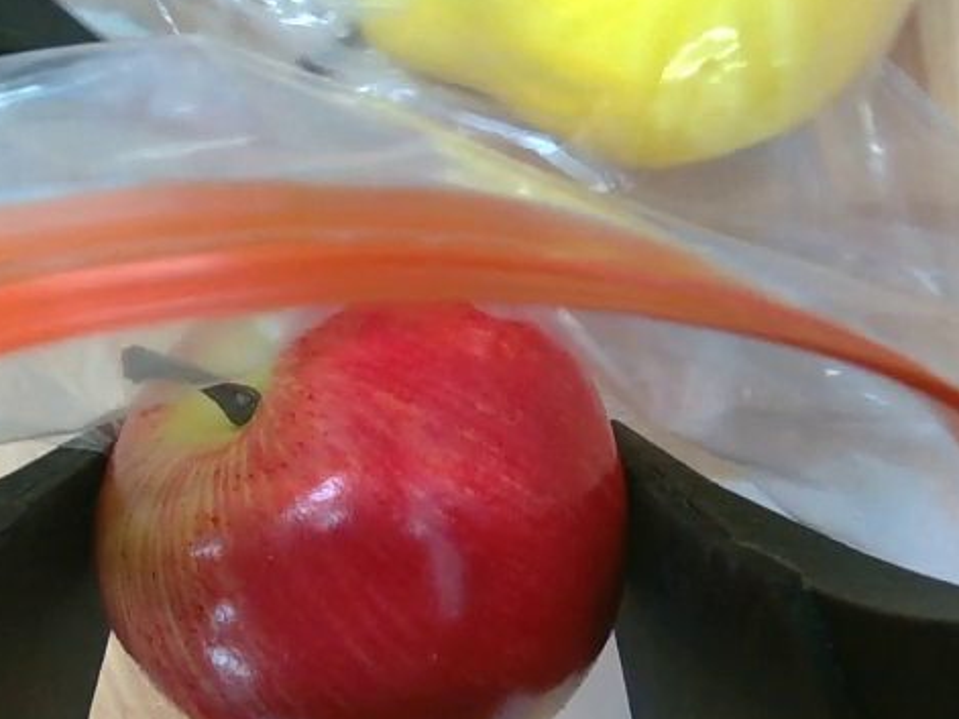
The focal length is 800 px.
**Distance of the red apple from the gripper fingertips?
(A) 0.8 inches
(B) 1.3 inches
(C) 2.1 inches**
C

